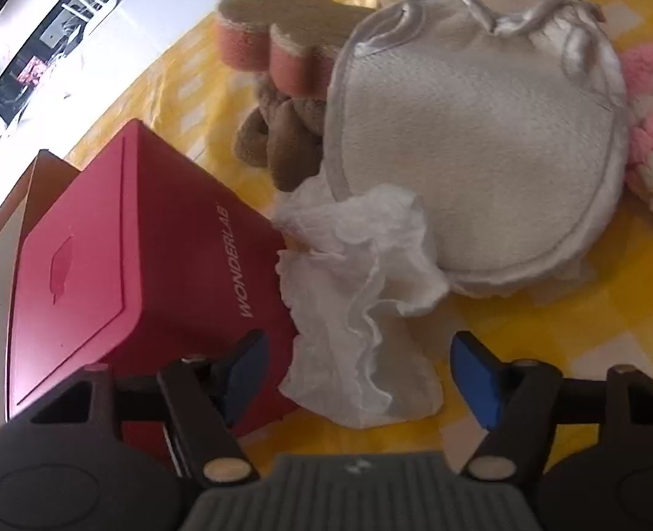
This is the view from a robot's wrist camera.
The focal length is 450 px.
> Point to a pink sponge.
(283, 38)
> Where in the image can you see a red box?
(139, 261)
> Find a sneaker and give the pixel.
not in view
